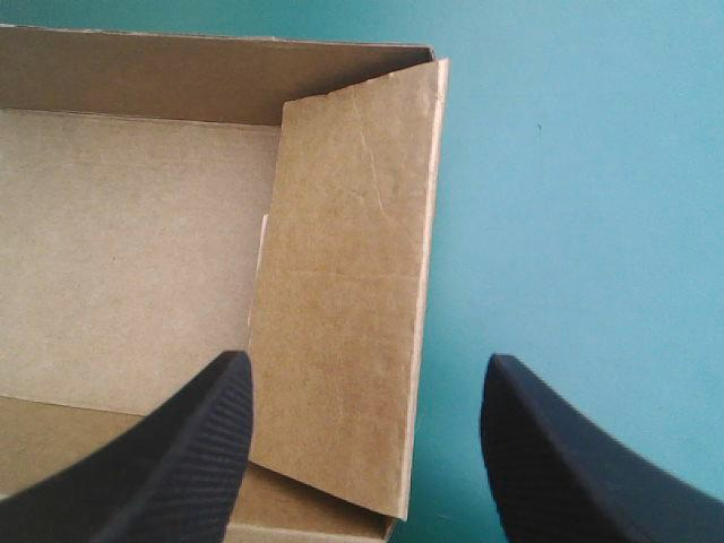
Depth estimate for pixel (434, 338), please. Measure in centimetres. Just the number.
31.3
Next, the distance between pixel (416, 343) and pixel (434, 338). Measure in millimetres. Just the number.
124
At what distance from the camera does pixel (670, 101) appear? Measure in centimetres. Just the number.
32.0
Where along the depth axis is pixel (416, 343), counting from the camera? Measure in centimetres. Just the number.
19.2
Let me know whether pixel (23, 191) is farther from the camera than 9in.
yes
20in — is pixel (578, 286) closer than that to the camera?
yes
